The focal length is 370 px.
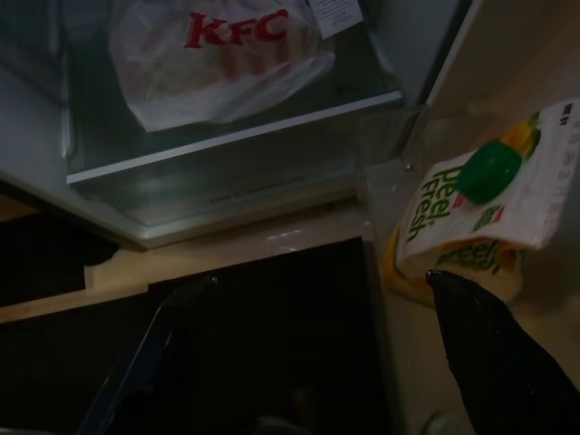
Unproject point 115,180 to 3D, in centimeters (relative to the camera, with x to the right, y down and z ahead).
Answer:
(-20.8, -4.2, 44.3)

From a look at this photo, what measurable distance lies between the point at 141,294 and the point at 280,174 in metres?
0.33

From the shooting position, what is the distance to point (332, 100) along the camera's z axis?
425 millimetres

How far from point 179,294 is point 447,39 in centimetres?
32.1

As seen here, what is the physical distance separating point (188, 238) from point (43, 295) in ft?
0.94

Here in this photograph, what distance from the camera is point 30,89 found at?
1.327 feet

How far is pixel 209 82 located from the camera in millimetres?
395

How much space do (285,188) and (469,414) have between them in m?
0.51

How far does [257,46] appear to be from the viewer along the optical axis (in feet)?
1.21

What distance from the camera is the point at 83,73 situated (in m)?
0.47

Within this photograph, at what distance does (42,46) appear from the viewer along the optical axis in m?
0.44

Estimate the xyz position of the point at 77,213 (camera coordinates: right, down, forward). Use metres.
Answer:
(-0.264, -0.003, 0.460)

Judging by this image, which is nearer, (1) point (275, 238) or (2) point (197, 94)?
(2) point (197, 94)

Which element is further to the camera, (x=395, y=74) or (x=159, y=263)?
(x=159, y=263)

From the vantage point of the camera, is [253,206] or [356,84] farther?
[253,206]

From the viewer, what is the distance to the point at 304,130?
1.416 feet

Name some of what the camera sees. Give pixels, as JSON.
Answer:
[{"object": "Peel Fresh carton", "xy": [476, 212]}]

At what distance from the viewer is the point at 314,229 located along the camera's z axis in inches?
25.52
